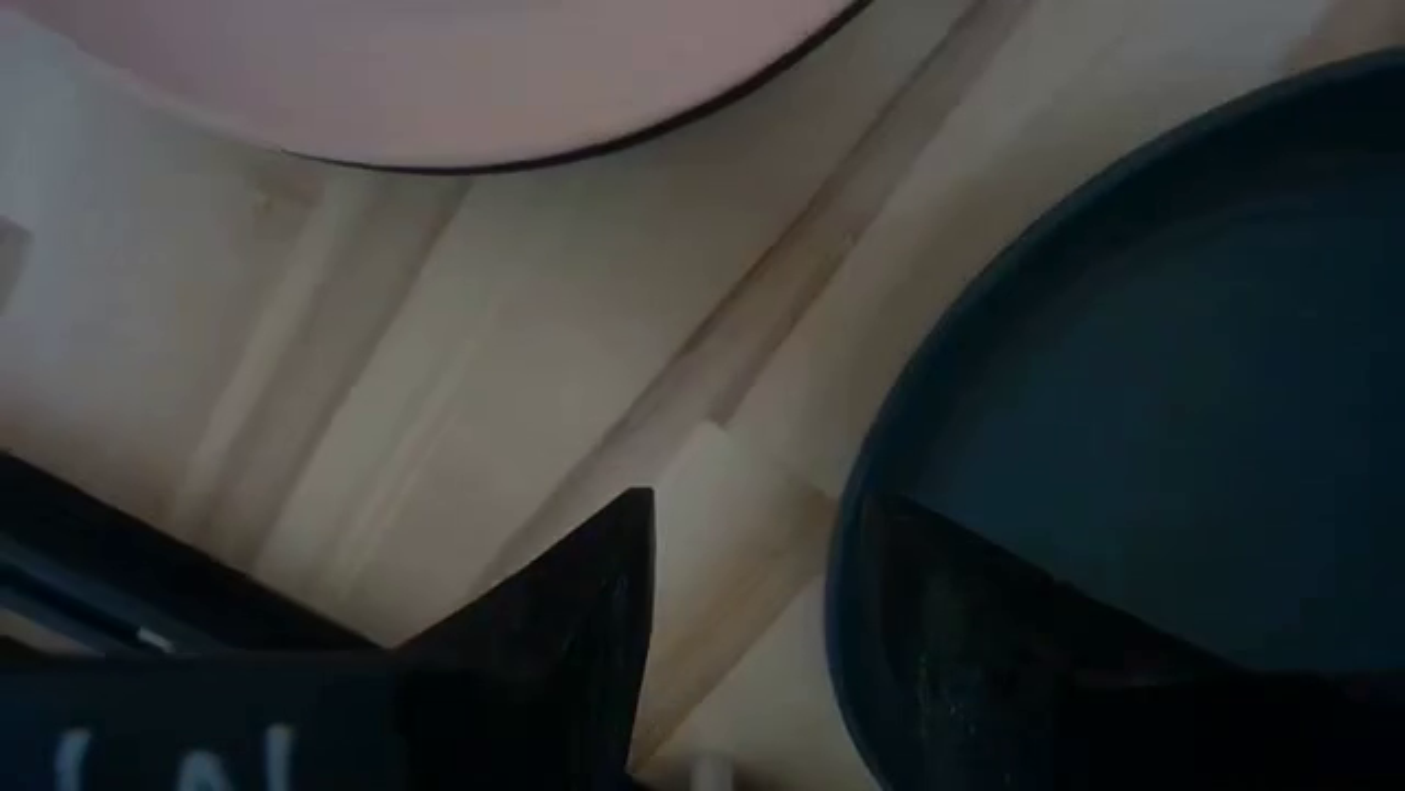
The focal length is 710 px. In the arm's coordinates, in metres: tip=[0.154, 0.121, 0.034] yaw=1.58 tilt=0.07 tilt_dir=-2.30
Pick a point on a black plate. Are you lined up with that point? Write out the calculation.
Black plate: pixel (1144, 414)
Where the gripper would land: (765, 420)
Error right in the image ≈ 0.080 m
Error up in the image ≈ 0.003 m
Image right, in the arm's axes = (cos(yaw), sin(yaw)) = (cos(1.58), sin(1.58)) = (-0.009, 1.000)
Image up, in the arm's axes = (-sin(yaw), cos(yaw)) = (-1.000, -0.009)
Move = error right × image right + error up × image up = 0.080 × (-0.009, 1.000) + 0.003 × (-1.000, -0.009) = (-0.004, 0.080) m
New position = tip + move = (0.154, 0.121) + (-0.004, 0.080) = (0.150, 0.201) m
Length of the move = √((-0.004)² + 0.080²) = 0.080 m
Lined up (within 0.02 m)? 0.080 ≥ 0.02, so no
